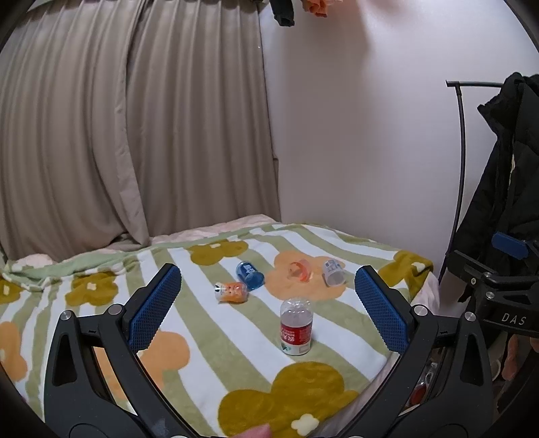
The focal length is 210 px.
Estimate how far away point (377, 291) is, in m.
0.085
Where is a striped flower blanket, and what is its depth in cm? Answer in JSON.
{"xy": [236, 340], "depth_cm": 41.2}
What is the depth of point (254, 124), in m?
1.356
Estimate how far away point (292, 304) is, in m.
0.371
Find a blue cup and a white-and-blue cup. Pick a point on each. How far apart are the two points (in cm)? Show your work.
Blue cup: pixel (250, 275), depth ≈ 61.7 cm
White-and-blue cup: pixel (333, 272), depth ≈ 57.3 cm
Gap in the image plane ≈ 24.5 cm
Depth gap = 61.7 - 57.3 = 4.4 cm
Straight-line distance = √(gap in the image plane² + depth gap²) = √(24.5² + 4.4²) = 24.9 cm
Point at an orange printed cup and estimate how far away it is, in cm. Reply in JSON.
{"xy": [231, 292], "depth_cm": 55.3}
